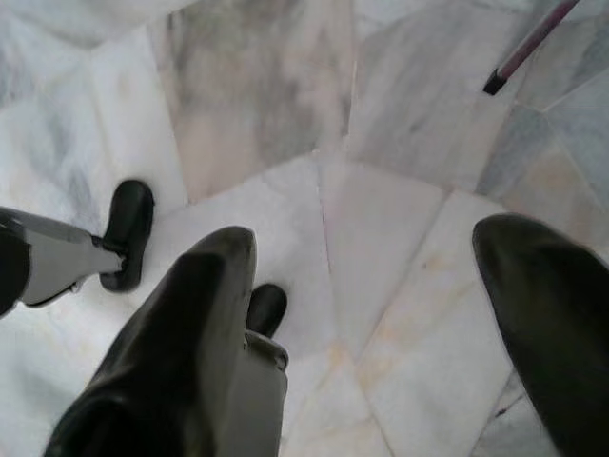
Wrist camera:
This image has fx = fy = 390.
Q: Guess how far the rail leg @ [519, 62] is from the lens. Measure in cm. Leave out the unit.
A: 59.3
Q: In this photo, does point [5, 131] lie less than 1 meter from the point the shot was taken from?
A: yes
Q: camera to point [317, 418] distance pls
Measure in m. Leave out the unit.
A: 0.682
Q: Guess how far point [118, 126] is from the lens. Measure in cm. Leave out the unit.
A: 64.4
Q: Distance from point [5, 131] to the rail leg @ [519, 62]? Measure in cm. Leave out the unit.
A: 84.2
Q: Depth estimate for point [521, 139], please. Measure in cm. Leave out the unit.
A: 66.0
